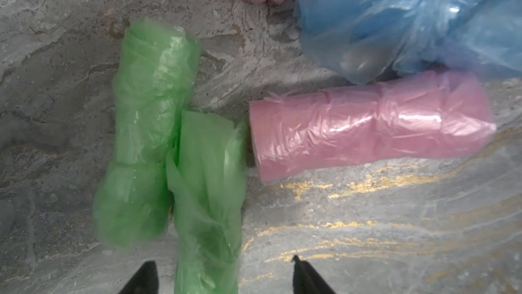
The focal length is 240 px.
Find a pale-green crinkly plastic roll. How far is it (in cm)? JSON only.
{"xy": [207, 179], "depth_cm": 11.9}
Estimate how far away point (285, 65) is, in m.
0.142
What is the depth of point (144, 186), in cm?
12.8
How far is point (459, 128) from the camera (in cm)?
10.4
